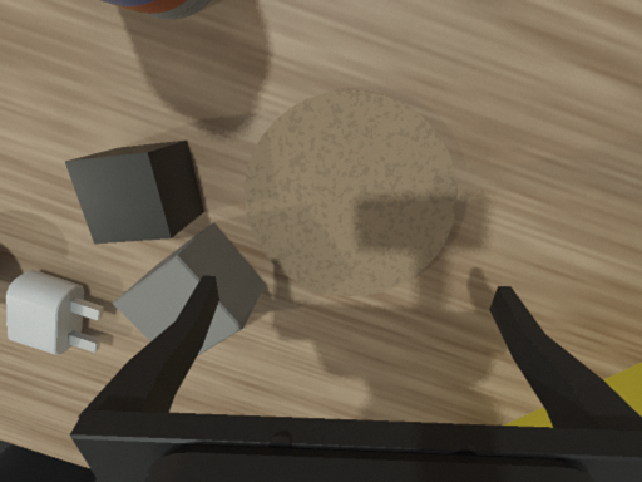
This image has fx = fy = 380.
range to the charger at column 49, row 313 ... 189 mm.
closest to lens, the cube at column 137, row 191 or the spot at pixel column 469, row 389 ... The cube at column 137, row 191.
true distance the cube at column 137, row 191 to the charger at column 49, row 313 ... 95 mm.
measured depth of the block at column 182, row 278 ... 150 mm.
